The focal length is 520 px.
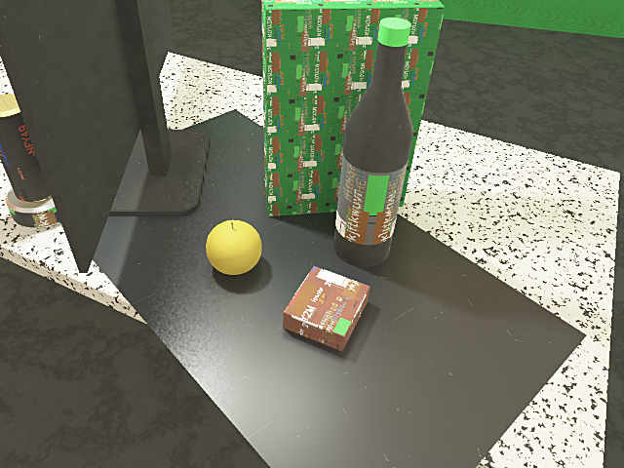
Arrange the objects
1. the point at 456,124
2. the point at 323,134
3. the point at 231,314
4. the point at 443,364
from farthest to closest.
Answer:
the point at 456,124 > the point at 323,134 > the point at 231,314 > the point at 443,364

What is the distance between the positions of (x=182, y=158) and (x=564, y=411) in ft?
2.056

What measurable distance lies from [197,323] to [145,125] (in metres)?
0.305

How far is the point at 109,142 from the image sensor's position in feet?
1.978

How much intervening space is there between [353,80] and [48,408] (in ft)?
3.315

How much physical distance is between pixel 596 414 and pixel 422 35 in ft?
1.485

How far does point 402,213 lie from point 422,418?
0.327 m

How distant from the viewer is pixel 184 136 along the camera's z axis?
87.5 centimetres

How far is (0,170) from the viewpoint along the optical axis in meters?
0.800

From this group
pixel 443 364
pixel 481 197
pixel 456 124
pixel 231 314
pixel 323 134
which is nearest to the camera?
pixel 443 364

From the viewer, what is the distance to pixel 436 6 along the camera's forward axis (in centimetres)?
58.4

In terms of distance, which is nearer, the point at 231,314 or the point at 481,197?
the point at 231,314

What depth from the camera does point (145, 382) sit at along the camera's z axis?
1.220 metres

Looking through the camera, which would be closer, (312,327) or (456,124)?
(312,327)

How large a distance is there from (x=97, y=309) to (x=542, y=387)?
1.149 meters

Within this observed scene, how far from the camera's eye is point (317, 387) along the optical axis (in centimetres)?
54.7

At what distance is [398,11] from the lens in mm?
579

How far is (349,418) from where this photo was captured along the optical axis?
52.2 cm

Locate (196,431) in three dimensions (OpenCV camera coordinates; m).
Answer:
(-0.252, 0.431, 1.138)

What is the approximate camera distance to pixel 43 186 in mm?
681

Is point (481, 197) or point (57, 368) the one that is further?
point (57, 368)

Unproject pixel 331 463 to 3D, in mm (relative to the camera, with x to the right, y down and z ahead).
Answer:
(18, 215, 488)

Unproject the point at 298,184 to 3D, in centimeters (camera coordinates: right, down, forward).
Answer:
(-1.8, -6.8, 71.7)
